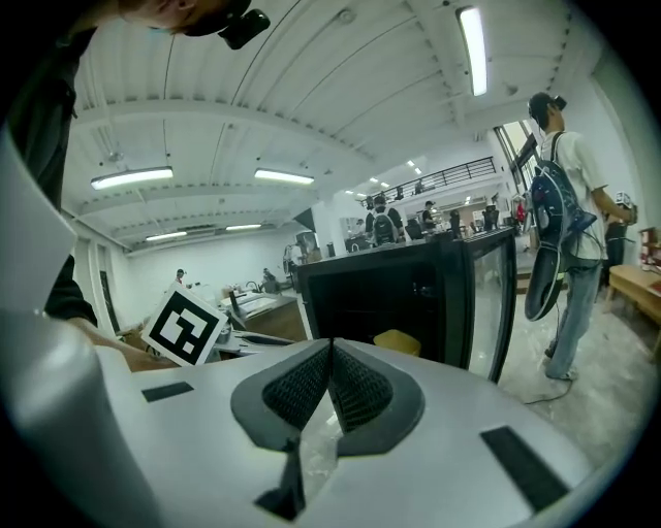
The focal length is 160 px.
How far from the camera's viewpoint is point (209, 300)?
14.424 ft

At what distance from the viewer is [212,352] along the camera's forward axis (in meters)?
0.115

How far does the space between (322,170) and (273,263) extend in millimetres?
3538

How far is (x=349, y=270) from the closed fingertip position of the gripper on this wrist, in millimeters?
247

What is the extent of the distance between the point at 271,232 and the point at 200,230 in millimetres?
2353

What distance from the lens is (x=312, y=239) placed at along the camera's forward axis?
5016mm

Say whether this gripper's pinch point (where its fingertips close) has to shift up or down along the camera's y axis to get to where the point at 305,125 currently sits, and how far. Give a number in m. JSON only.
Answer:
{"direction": "up", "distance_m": 1.989}

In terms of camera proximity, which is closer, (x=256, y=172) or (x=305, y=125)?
(x=305, y=125)

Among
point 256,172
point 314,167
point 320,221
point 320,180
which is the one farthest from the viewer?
point 320,221

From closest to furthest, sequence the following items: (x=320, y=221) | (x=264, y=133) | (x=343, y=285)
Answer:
(x=343, y=285), (x=264, y=133), (x=320, y=221)

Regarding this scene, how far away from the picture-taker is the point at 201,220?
3657mm

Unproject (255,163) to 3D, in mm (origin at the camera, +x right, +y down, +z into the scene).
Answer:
(-1333, -1753, 2310)

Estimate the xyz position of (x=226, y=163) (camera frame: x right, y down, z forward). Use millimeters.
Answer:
(-1733, -1650, 2032)

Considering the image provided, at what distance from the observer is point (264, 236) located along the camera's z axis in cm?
525.3

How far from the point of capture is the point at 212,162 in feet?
6.093

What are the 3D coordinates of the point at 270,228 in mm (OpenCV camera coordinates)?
(-2220, -1252, 5348)

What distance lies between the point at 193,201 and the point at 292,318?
11.943 feet

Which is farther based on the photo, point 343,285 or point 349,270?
point 343,285

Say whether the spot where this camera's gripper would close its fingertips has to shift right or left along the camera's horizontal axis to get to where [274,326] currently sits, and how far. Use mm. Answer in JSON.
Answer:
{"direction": "left", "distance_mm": 432}

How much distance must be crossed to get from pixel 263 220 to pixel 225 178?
92.80 inches

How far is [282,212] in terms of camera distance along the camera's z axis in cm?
503.9

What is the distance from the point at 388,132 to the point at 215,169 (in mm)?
3054

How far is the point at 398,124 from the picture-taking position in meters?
1.947

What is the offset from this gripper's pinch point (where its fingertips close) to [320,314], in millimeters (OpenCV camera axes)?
(-25, 98, 340)

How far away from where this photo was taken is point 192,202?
2.722 metres

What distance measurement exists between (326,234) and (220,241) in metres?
3.572

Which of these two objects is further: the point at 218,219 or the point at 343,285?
the point at 218,219
